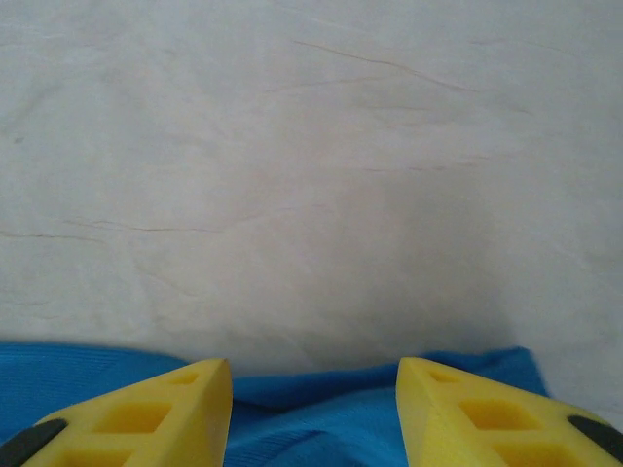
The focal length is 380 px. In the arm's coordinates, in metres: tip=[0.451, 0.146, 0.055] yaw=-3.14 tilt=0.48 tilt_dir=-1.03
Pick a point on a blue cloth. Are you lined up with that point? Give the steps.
Blue cloth: at (336, 417)
Spot straight below the gripper: (342, 332)
Gap right in the picture ≈ 0.001 m
Gap up in the picture ≈ -0.022 m
Picture right, in the arm's axes = (cos(yaw), sin(yaw)) = (cos(-3.14), sin(-3.14)) = (-1.000, -0.002)
Picture up, in the arm's axes = (-sin(yaw), cos(yaw)) = (0.002, -1.000)
Move = gap right · picture right + gap up · picture up = 0.001 · (-1.000, -0.002) + (-0.022) · (0.002, -1.000) = (-0.001, 0.022) m
New position = tip + move = (0.451, 0.146) + (-0.001, 0.022) = (0.450, 0.168) m
Distance to move = √((-0.001)² + 0.022²) = 0.022 m
Lined up (within 0.02 m)? 0.022 ≥ 0.02, so no
